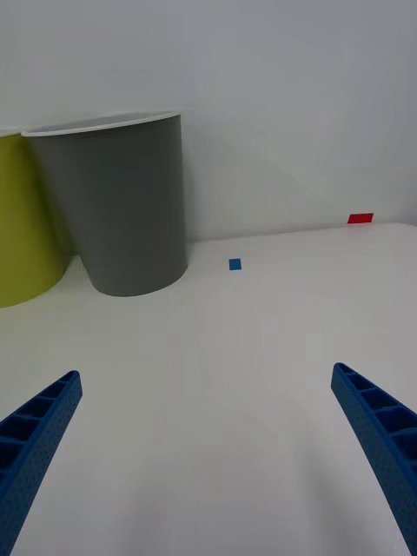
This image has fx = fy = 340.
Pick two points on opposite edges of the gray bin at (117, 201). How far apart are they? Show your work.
Physical size ~ 29.4 cm
Edges: (100, 117), (123, 296)
Apparent size = sqrt((123 - 100)**2 + (296 - 117)**2) = 180 px
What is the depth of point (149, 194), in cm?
43.6
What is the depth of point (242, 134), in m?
0.547
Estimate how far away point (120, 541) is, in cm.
23.8
